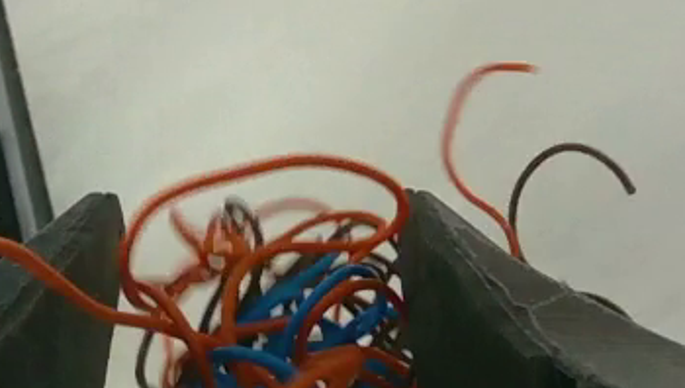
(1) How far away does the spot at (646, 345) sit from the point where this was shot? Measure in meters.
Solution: I'd say 0.086 meters.
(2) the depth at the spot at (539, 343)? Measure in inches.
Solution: It's 3.3 inches away.
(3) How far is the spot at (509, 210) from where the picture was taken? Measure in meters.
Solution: 0.325 meters.
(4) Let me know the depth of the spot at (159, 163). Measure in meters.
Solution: 0.414 meters.
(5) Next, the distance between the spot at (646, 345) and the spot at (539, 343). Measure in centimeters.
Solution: I get 1.1 centimeters.
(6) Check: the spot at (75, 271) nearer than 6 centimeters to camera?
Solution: no
